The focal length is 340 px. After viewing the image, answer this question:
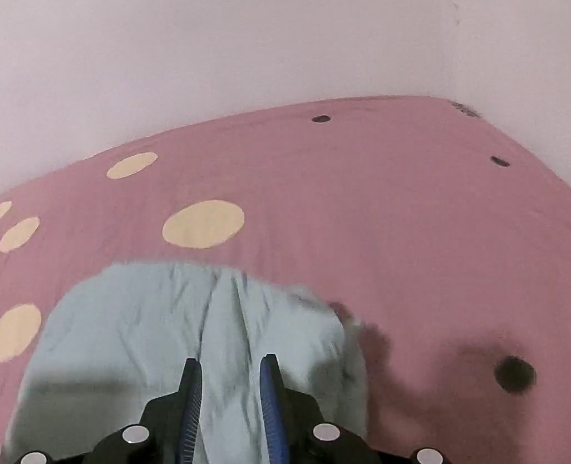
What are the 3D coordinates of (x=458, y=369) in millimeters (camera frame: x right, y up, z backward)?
(134, -95, -218)

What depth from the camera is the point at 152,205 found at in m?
0.445

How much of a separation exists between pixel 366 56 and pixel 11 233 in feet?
2.367

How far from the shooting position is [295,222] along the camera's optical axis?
14.77 inches

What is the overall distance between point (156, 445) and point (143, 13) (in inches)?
25.05

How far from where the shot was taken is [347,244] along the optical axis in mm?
338

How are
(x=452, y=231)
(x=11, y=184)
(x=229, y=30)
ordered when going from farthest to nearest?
1. (x=11, y=184)
2. (x=229, y=30)
3. (x=452, y=231)

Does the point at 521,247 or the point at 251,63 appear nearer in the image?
the point at 521,247

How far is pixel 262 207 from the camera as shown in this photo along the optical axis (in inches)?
15.91

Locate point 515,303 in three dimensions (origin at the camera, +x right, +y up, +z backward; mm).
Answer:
(212, -53, -254)

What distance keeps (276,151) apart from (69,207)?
1.166ft

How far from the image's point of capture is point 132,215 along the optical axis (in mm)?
434

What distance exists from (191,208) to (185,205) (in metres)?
0.012

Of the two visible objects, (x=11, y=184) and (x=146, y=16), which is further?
(x=11, y=184)

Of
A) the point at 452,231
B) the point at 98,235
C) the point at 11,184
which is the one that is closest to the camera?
the point at 452,231

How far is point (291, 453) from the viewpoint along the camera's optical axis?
6.6 cm

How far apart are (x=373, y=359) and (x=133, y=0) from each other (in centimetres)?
63.5

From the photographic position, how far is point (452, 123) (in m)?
0.557

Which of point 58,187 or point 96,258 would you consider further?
point 58,187

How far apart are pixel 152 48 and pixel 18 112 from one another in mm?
333

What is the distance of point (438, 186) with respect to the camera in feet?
1.332

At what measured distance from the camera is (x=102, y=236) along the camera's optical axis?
1.336 ft

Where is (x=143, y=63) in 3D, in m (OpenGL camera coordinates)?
(-0.239, 0.317, -0.530)
